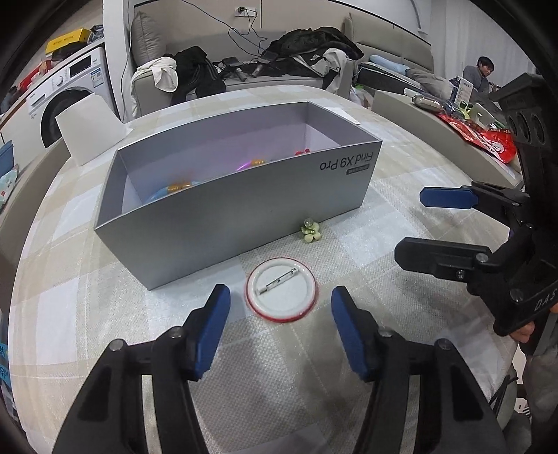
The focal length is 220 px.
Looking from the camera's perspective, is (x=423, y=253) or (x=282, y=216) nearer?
(x=423, y=253)

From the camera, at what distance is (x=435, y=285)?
0.416 ft

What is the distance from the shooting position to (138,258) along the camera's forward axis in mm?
99

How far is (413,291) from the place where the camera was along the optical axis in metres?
0.12

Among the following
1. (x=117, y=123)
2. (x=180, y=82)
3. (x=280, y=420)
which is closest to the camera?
(x=280, y=420)

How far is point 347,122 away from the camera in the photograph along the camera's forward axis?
0.15 meters

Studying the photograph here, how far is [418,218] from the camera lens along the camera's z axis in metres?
0.17

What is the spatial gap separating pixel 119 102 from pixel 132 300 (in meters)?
1.36

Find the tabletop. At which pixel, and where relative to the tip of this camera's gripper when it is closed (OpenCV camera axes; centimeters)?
(349, 384), offset (3.7, 4.3, -4.0)

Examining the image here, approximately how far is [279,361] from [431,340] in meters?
0.10

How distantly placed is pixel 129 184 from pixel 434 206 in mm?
269

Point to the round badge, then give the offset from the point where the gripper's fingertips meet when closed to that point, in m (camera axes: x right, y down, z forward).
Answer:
(281, 292), offset (0.002, -0.002, -0.006)

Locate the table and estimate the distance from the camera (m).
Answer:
(401, 227), 0.163 m

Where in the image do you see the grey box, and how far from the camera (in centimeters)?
[237,213], 11.4 centimeters

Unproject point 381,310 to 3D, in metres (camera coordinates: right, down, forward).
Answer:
(0.064, 0.045, 0.118)

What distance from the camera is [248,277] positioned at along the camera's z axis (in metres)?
0.13

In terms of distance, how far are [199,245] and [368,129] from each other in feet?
1.04

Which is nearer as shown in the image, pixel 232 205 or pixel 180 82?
pixel 232 205

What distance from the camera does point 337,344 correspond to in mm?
106

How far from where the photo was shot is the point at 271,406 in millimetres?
84

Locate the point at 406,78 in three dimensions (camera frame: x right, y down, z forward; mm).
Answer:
(1070, -1341, 1186)
